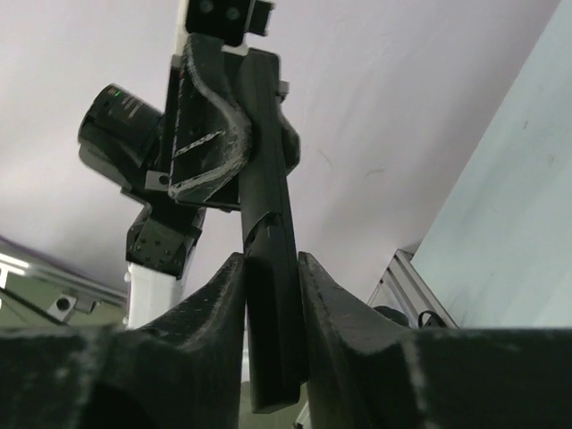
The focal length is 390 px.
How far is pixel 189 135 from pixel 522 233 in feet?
1.43

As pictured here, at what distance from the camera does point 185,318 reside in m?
0.08

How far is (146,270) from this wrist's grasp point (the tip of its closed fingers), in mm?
249

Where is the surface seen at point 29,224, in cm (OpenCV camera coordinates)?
(-49.9, 2.0, 72.9)

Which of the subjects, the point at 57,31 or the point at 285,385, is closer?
the point at 285,385

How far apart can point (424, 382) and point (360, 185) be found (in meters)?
0.70

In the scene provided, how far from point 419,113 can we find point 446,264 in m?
0.27

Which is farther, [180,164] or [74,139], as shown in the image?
[74,139]

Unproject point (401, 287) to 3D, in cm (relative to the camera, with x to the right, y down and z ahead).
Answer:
(20.8, 13.1, 69.8)

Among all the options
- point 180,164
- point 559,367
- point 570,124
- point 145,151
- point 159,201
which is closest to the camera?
point 559,367

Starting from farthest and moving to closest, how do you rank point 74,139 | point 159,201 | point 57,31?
1. point 74,139
2. point 57,31
3. point 159,201

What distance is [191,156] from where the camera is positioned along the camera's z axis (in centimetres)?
20.8

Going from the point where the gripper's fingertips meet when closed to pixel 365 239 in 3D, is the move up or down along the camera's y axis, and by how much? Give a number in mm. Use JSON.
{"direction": "down", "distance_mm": 32}

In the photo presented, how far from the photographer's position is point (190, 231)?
13.17 inches

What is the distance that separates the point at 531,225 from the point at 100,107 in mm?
478

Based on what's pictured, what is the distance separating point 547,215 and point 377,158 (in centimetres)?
30.9

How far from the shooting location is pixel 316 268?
121mm

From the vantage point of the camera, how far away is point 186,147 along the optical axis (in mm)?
209

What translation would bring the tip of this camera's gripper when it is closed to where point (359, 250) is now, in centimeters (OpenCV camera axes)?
(15.1, 5.4, 61.9)

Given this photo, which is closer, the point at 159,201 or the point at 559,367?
the point at 559,367

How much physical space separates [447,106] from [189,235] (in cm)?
54.5

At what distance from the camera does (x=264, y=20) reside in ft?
0.86

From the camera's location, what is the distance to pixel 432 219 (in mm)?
751

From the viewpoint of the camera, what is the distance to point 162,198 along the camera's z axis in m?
0.33

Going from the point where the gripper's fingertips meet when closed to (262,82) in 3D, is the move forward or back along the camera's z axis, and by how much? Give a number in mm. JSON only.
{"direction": "forward", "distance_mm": 20}

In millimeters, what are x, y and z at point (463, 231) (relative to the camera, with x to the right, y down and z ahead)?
(269, 26, 590)

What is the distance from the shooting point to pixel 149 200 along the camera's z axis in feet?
1.05
